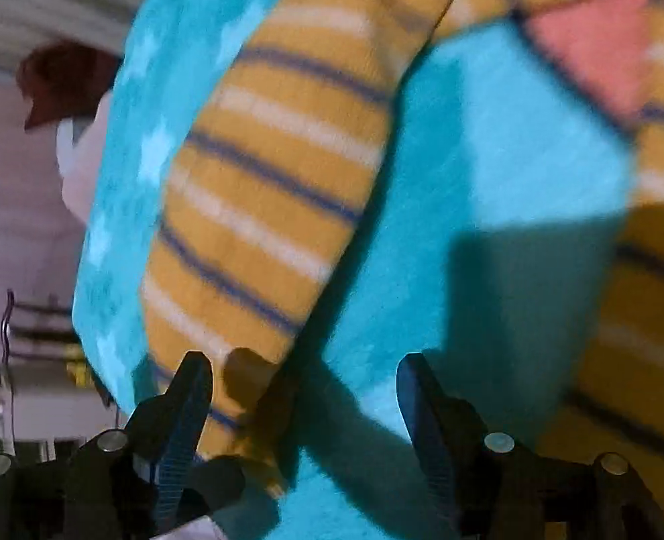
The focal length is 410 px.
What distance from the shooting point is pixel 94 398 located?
1.569 m

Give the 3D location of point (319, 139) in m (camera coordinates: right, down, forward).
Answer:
(-0.004, -0.041, 0.126)

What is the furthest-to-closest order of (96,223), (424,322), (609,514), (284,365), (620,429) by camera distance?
(96,223)
(284,365)
(424,322)
(620,429)
(609,514)

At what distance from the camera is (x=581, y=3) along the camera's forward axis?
9.3 cm

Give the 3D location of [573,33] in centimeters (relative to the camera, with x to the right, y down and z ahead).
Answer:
(7.7, -7.1, 9.6)

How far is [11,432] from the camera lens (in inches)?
49.68

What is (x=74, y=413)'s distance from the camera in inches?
59.37

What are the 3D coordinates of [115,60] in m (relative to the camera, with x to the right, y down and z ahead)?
(-0.584, -0.566, 0.902)

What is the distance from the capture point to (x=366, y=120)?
0.409ft

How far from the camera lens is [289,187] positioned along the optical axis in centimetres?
13.0

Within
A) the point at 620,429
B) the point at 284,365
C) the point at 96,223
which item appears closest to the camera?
the point at 620,429

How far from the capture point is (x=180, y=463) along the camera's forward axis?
0.082 metres

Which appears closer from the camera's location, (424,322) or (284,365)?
(424,322)

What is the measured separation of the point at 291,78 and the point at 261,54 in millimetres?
19

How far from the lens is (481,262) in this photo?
0.114 meters

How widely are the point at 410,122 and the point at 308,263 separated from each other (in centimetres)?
5.9

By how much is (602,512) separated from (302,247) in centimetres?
11.2

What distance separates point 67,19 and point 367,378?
0.915 metres

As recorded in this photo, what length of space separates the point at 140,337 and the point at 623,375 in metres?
0.257

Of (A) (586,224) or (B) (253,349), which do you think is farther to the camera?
(B) (253,349)

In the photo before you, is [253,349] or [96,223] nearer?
[253,349]

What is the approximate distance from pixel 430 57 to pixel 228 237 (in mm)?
96

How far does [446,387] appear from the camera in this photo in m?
0.116
